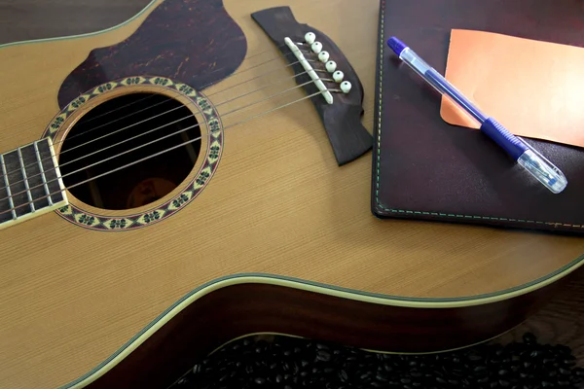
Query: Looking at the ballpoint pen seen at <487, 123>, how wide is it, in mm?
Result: 10 mm
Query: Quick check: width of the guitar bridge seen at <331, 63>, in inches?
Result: 1.4 in
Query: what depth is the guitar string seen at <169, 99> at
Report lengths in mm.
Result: 572 mm
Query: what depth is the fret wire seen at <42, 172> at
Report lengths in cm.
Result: 53.3 cm
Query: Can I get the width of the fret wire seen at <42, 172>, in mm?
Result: 2 mm
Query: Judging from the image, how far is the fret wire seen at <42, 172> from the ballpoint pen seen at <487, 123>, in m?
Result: 0.289 m
